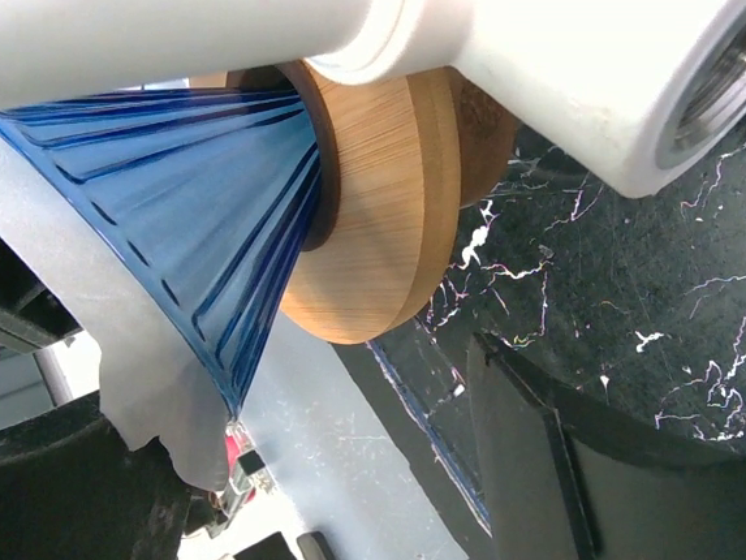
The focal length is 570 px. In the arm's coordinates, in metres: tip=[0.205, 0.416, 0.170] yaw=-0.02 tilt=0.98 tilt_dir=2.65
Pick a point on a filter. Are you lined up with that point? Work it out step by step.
Filter: at (184, 167)
Spot straight below the gripper: (646, 216)
Gap right in the image ≈ -0.009 m
Gap up in the image ≈ 0.051 m
Image right, in the arm's axes = (cos(yaw), sin(yaw)) = (cos(-0.02), sin(-0.02)) = (1.000, -0.020)
Image up, in the arm's axes = (-sin(yaw), cos(yaw)) = (0.020, 1.000)
Move = gap right × image right + gap up × image up = -0.009 × (1.000, -0.020) + 0.051 × (0.020, 1.000) = (-0.008, 0.051) m
Goal = tip + move = (0.205, 0.416) + (-0.008, 0.051) = (0.197, 0.467) m
Length of the move = √((-0.008)² + 0.051²) = 0.052 m
Lined up (within 0.02 m)? 0.052 ≥ 0.02, so no
